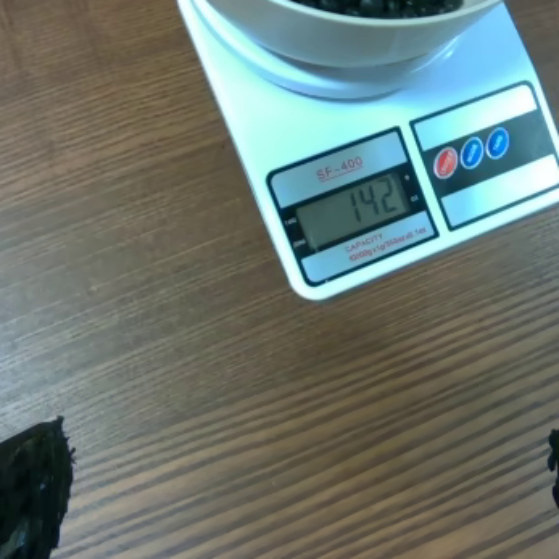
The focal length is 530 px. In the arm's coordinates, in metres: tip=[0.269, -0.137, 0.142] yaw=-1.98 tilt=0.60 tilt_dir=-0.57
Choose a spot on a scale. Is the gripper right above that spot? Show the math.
Scale: pixel (516, 76)
Going straight down, the gripper lands at: (286, 384)
Error right in the picture ≈ 0.108 m
Error up in the picture ≈ 0.150 m
Picture right, in the arm's axes = (cos(yaw), sin(yaw)) = (cos(-1.98), sin(-1.98)) = (-0.398, -0.917)
Picture up, in the arm's axes = (-sin(yaw), cos(yaw)) = (0.917, -0.398)
Move = error right · picture right + error up · picture up = 0.108 · (-0.398, -0.917) + 0.150 · (0.917, -0.398) = (0.095, -0.159) m
New position = tip + move = (0.269, -0.137) + (0.095, -0.159) = (0.364, -0.296) m
Distance to move = √(0.095² + (-0.159)²) = 0.185 m
Lined up (within 0.02 m)? 0.185 ≥ 0.02, so no
